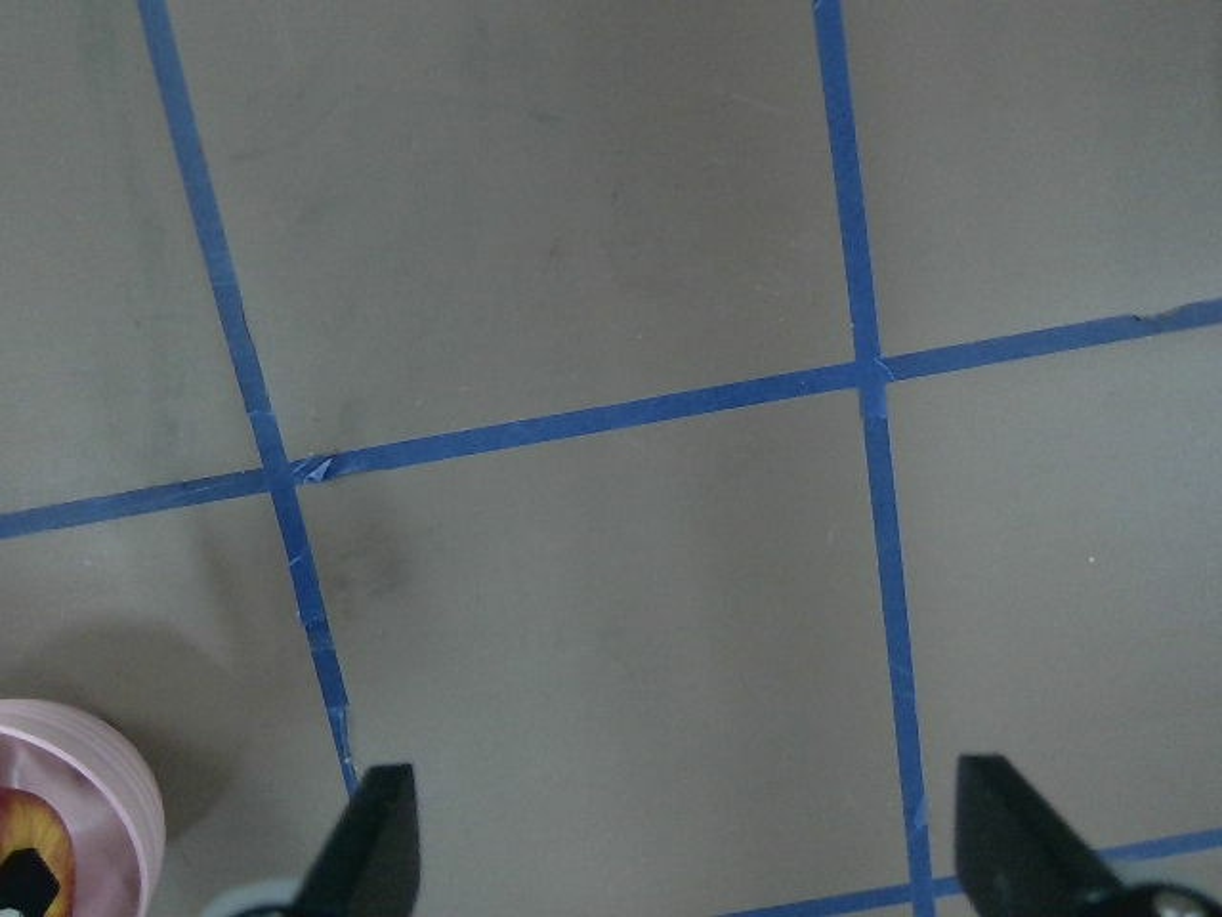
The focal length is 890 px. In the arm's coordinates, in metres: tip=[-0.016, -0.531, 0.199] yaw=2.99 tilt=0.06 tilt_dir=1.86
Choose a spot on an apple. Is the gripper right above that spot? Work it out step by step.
Apple: pixel (31, 822)
Spot straight below the gripper: (636, 528)
Error right in the picture ≈ -0.220 m
Error up in the picture ≈ -0.090 m
Picture right, in the arm's axes = (cos(yaw), sin(yaw)) = (cos(2.99), sin(2.99)) = (-0.989, 0.151)
Picture up, in the arm's axes = (-sin(yaw), cos(yaw)) = (-0.151, -0.989)
Move = error right · picture right + error up · picture up = -0.220 · (-0.989, 0.151) + (-0.090) · (-0.151, -0.989) = (0.231, 0.056) m
Goal = tip + move = (-0.016, -0.531) + (0.231, 0.056) = (0.215, -0.475) m
Distance to move = √(0.231² + 0.056²) = 0.238 m
Lined up (within 0.02 m)? 0.238 ≥ 0.02, so no
